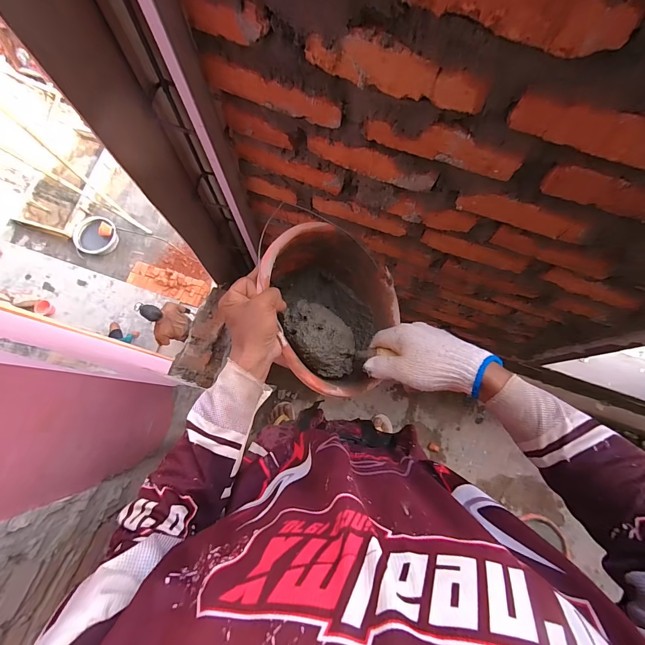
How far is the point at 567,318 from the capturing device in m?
0.741

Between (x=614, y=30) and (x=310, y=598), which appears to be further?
(x=614, y=30)

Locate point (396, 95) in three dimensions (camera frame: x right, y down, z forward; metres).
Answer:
(0.082, -0.250, 0.366)

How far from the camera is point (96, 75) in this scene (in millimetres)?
474

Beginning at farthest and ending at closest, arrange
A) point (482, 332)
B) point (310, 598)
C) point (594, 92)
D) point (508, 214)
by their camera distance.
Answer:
point (482, 332)
point (508, 214)
point (594, 92)
point (310, 598)

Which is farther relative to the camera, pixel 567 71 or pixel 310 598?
pixel 567 71

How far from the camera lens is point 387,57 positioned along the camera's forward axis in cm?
33.1

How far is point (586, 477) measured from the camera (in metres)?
0.300

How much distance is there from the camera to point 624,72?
281 millimetres

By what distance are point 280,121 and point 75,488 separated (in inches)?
24.92

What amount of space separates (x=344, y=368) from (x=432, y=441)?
3.808ft

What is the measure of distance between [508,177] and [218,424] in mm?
460

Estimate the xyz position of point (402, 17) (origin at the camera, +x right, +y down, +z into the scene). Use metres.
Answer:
(0.074, -0.279, 0.304)

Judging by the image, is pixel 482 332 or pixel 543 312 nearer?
pixel 543 312

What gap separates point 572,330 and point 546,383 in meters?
0.535

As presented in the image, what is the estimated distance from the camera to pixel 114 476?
61.4cm

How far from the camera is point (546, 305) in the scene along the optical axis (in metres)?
0.722

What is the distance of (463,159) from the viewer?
16.32 inches

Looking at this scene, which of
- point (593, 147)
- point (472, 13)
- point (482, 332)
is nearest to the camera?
point (472, 13)

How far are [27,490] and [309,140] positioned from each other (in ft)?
1.945

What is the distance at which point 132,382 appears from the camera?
55.7cm

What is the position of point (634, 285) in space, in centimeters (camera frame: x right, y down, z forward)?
(52.9, -6.2, 56.3)

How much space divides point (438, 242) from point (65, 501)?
0.740 metres
